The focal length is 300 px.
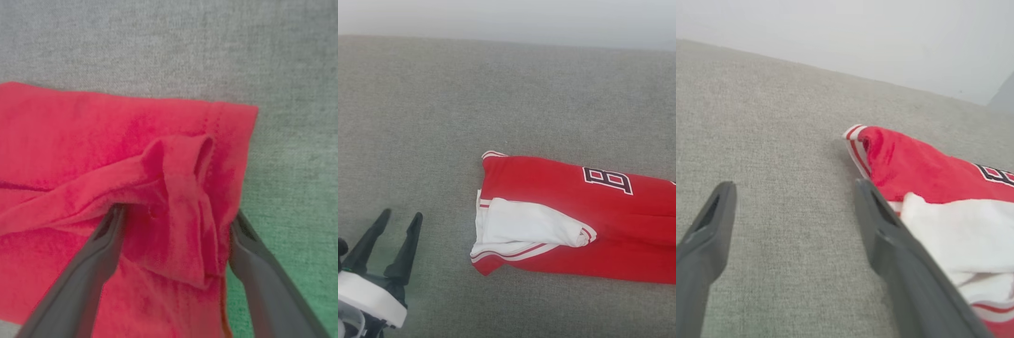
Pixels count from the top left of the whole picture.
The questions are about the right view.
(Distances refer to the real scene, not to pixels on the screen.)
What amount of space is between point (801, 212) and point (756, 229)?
0.111 ft

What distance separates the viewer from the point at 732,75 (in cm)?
30.4

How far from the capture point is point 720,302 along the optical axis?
14.9 centimetres

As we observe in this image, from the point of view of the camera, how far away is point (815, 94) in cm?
33.0

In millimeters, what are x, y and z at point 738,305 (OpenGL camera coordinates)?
(-55, -71, -152)

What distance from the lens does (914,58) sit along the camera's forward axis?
26.48 inches

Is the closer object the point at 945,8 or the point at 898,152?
the point at 898,152

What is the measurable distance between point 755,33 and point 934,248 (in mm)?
496

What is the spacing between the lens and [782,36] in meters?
0.537

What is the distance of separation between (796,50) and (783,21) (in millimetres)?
63

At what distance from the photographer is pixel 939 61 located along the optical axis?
70.0 cm

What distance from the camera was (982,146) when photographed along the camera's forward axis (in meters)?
0.383

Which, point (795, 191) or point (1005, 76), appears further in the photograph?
point (1005, 76)

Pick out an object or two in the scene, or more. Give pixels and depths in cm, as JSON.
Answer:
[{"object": "garment", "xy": [935, 176], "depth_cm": 24.0}]

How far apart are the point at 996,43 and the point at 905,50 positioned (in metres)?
0.227

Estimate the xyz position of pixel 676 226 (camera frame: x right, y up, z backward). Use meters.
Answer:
(-0.099, -0.034, -0.164)

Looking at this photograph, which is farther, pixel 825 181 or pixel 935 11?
pixel 935 11

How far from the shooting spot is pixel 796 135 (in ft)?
0.857
